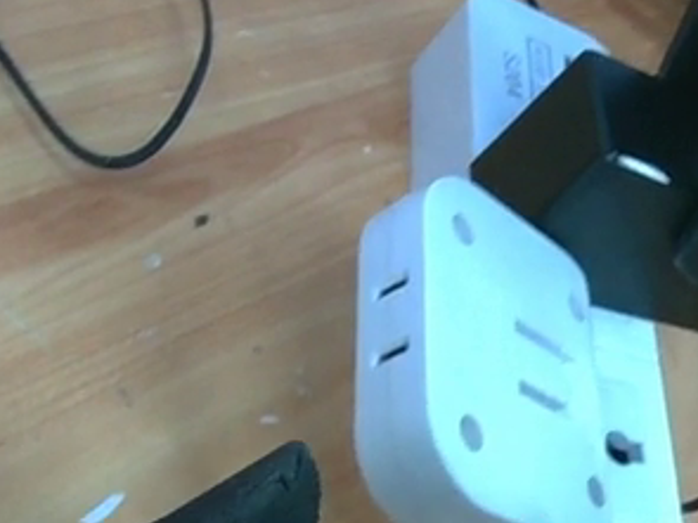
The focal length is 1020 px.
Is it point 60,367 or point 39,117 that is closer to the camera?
point 60,367

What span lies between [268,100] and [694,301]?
113 millimetres

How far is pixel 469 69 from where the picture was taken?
0.827 feet

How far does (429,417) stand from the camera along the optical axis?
15.9 centimetres

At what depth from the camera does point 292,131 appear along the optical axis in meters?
0.26

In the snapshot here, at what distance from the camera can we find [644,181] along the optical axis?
0.628 ft

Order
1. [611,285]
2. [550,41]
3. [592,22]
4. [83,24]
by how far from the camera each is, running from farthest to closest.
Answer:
[592,22], [550,41], [83,24], [611,285]

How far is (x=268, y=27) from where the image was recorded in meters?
0.27

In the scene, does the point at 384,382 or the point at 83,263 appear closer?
the point at 384,382

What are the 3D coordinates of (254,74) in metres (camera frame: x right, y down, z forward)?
(-0.021, -0.045, 0.262)

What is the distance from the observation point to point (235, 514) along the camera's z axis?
118 mm

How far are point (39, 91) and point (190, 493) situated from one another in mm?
91

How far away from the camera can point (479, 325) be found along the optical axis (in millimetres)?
177

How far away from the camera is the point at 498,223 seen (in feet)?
0.63

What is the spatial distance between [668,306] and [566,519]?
0.231ft

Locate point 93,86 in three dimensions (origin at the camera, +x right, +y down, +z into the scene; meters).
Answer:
(-0.053, -0.037, 0.239)

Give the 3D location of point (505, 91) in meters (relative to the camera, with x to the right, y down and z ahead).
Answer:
(0.039, -0.042, 0.253)

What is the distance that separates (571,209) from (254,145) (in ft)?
0.28

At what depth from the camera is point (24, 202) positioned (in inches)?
8.55

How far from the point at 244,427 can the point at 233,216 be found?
50mm

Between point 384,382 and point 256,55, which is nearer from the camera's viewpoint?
point 384,382

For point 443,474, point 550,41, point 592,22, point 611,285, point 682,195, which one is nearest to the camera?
point 443,474
